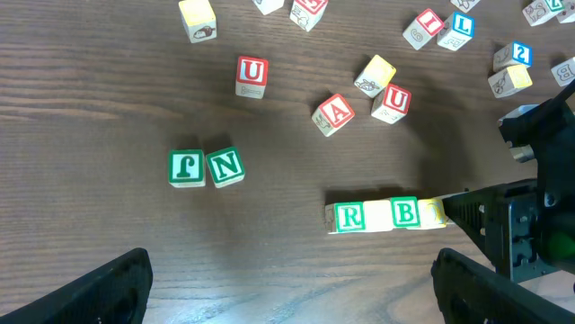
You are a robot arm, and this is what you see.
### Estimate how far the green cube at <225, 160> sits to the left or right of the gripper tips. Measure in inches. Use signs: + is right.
-2.3

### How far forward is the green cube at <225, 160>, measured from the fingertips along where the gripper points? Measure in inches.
6.7

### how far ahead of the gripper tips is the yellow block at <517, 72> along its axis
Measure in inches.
12.2

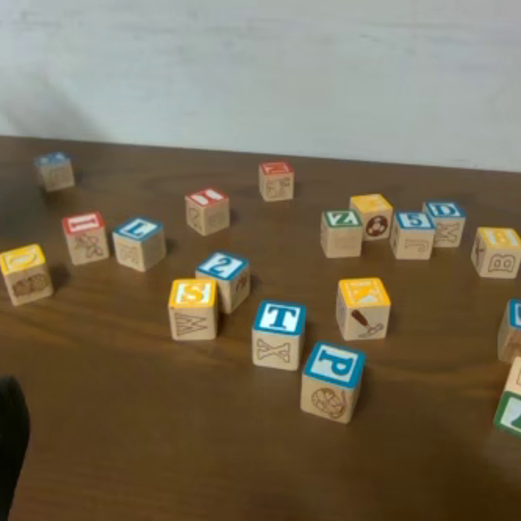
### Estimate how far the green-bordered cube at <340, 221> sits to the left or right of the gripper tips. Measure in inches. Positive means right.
1.9

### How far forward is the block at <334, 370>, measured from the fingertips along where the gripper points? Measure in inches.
6.1

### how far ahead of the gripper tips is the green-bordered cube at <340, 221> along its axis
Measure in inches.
12.5

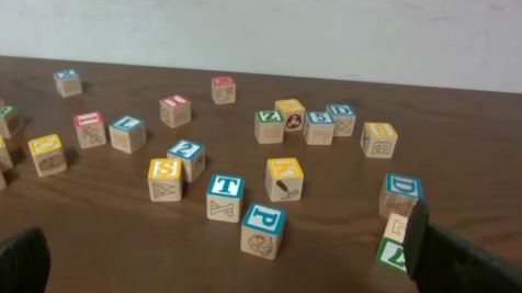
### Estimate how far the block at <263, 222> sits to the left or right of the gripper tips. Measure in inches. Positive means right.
1.2

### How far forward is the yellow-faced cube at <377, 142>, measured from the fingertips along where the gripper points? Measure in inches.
11.4

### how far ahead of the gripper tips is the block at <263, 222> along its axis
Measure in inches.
6.1

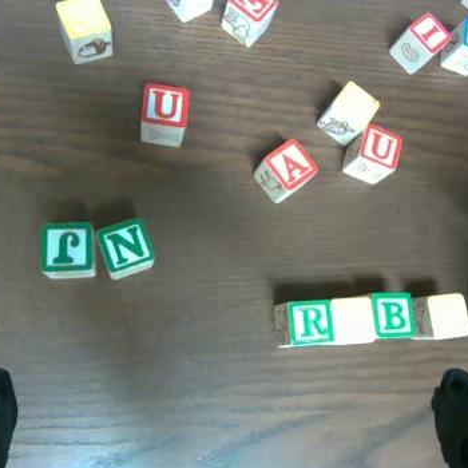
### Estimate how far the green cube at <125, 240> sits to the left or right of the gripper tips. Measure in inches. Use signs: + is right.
-2.3

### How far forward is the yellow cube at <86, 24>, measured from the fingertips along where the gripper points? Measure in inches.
10.2

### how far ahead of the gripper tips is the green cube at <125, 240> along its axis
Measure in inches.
6.7

